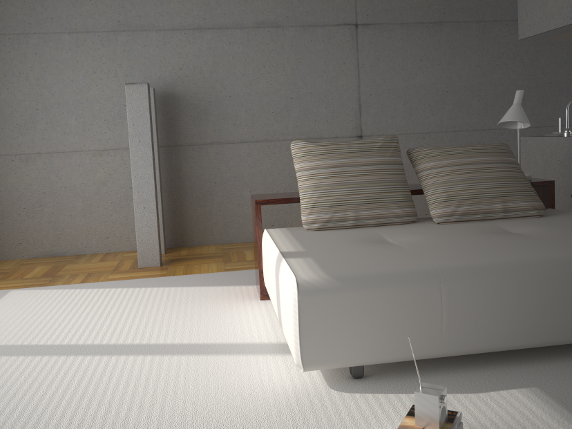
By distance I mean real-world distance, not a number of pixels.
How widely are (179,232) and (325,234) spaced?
308 centimetres

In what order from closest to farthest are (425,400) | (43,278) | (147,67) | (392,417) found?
(425,400)
(392,417)
(43,278)
(147,67)

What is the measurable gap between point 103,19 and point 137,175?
187 cm

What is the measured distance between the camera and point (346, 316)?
9.12 feet

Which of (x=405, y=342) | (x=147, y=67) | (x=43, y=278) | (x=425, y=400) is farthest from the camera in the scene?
(x=147, y=67)

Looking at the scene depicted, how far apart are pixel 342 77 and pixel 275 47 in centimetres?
80

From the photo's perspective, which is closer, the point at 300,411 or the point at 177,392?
the point at 300,411

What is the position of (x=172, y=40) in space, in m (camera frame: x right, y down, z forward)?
(-1.20, -1.83, 6.36)

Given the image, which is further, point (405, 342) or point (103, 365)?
point (103, 365)

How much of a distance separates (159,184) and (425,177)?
2975mm

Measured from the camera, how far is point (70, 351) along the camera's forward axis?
11.5ft

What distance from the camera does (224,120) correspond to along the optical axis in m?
6.53

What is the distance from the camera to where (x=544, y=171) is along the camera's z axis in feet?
18.6

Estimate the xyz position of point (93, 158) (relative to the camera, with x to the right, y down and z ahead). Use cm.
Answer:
(-202, -59, 641)

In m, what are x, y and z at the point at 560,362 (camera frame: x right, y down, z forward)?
(1.33, 0.71, 2.98)

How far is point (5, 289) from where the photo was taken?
5139 mm

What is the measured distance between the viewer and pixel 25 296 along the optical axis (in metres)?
4.87

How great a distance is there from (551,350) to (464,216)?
113cm

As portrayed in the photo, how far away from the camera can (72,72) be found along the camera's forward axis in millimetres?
6273

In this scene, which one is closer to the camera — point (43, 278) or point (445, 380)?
point (445, 380)

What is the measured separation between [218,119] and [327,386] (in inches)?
165

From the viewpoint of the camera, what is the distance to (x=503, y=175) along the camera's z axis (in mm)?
4165

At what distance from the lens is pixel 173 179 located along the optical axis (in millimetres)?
6539
